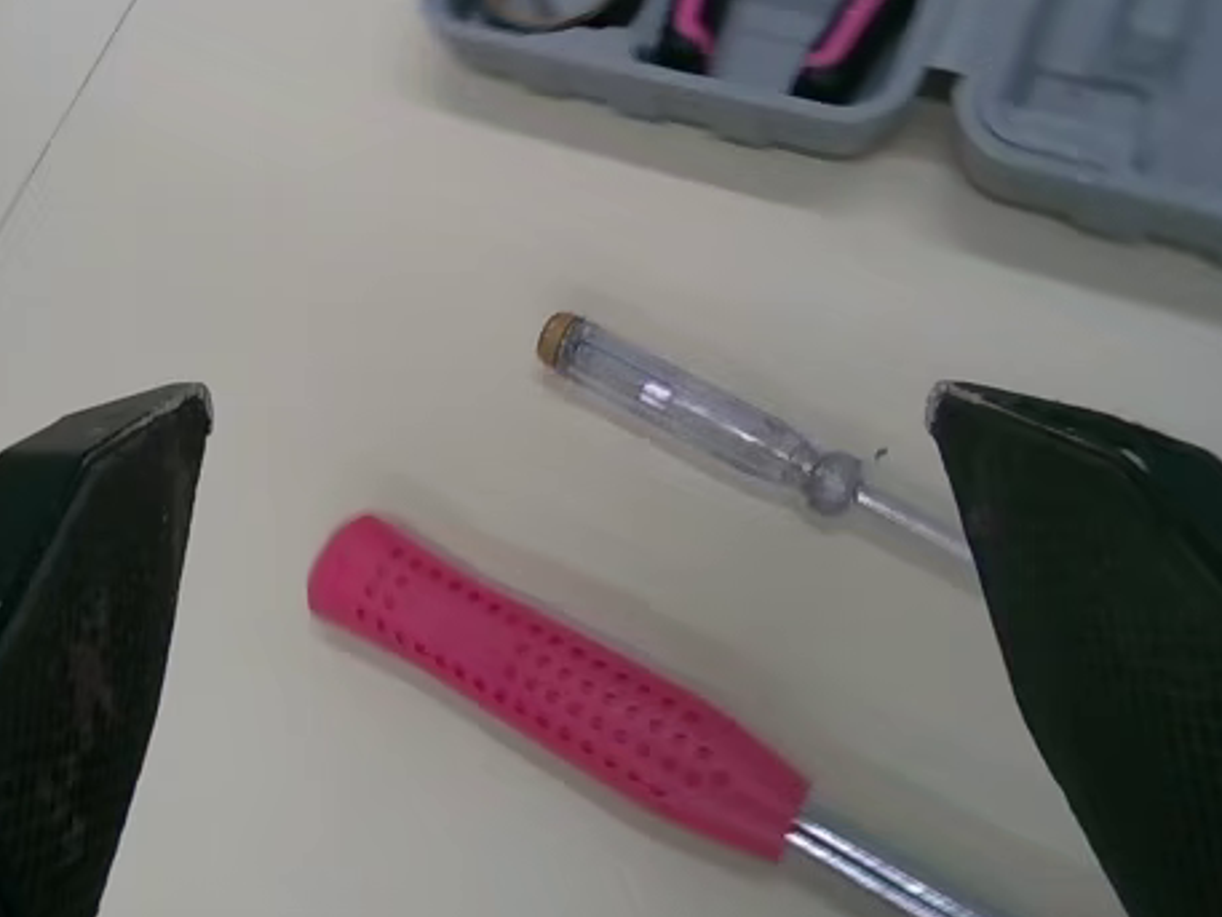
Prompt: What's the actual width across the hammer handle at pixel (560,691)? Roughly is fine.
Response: 2cm

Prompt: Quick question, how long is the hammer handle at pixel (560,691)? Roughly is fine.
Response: 10cm

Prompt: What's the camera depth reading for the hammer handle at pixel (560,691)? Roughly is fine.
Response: 19cm

